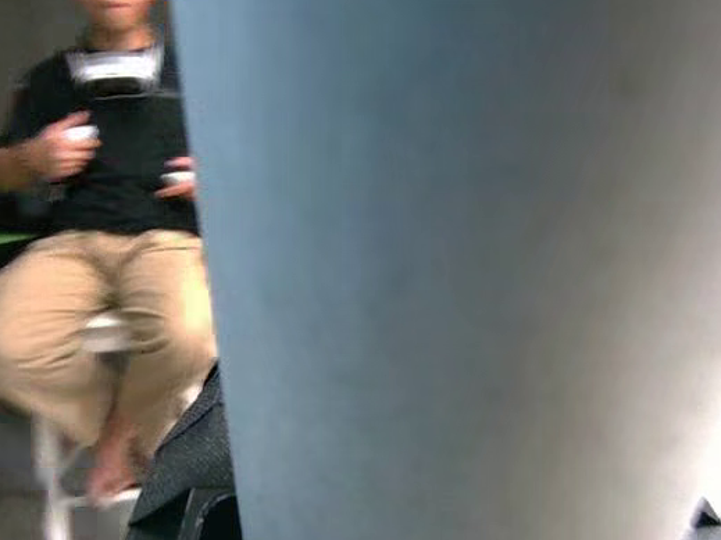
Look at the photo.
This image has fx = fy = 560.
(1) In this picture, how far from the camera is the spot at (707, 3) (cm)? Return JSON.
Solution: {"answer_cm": 3.4}
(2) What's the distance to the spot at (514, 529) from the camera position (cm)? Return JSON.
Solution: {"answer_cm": 5.2}
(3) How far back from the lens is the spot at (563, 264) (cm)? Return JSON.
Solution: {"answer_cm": 4.0}
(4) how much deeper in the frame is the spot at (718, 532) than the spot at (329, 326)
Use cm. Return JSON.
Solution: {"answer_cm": 2.0}
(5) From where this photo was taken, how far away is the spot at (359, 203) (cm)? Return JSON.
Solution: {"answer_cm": 4.1}
